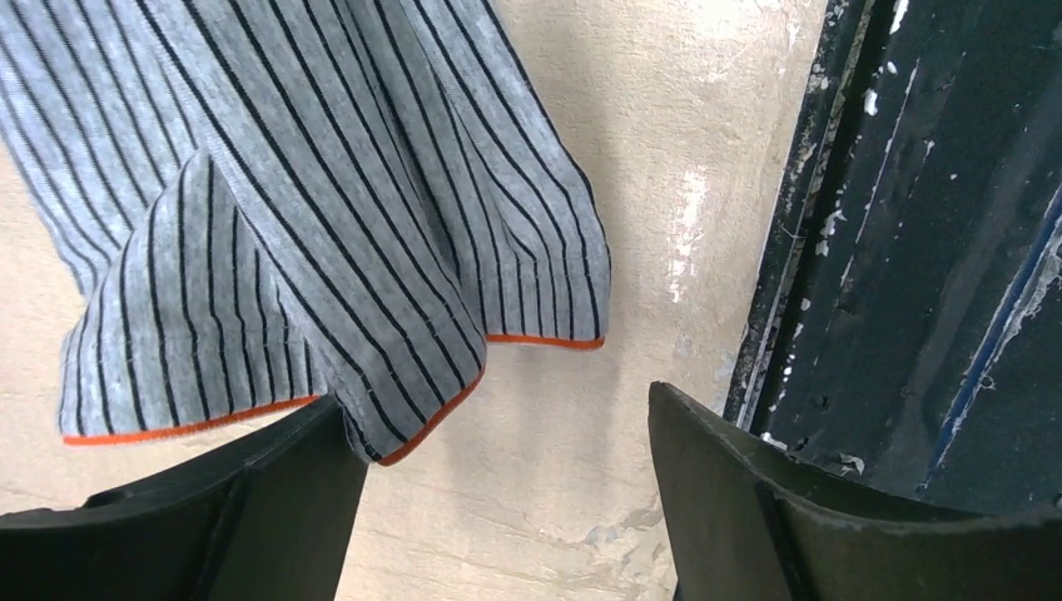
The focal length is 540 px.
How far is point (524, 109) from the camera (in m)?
0.135
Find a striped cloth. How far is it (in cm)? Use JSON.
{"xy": [303, 178], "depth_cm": 11.5}
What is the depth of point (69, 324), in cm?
16.9
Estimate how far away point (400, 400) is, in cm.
13.1
